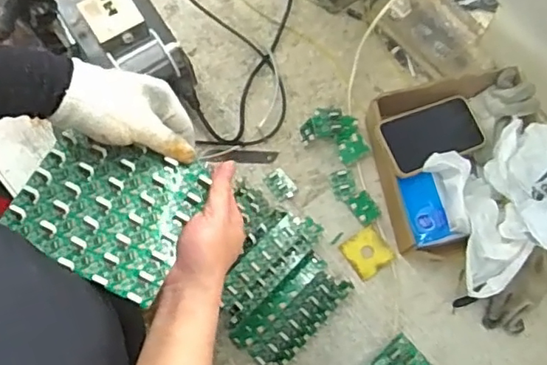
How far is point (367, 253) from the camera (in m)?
0.72
